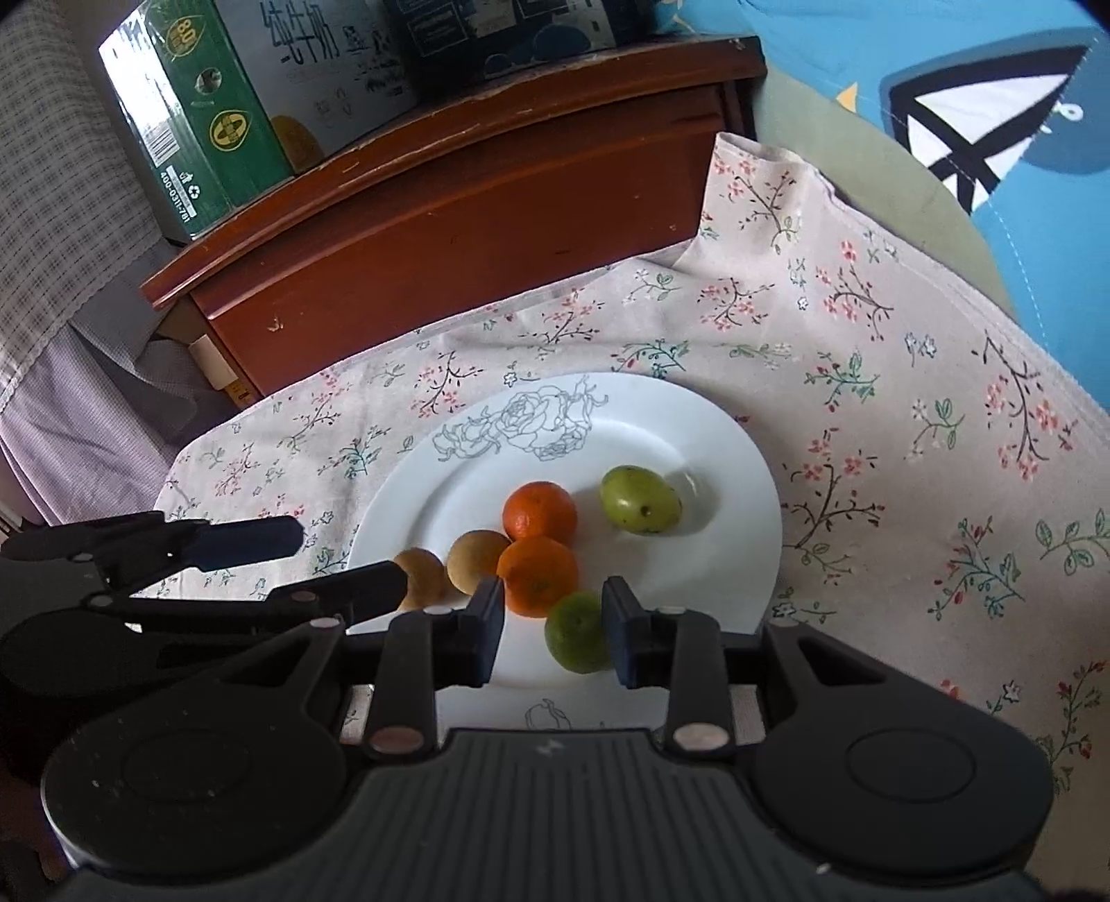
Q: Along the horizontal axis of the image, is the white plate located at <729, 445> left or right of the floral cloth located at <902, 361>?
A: left
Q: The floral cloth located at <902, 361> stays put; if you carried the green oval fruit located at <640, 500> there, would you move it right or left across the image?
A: right
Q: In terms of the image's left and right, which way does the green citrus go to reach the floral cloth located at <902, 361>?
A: right
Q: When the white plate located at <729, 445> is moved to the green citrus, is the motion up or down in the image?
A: down
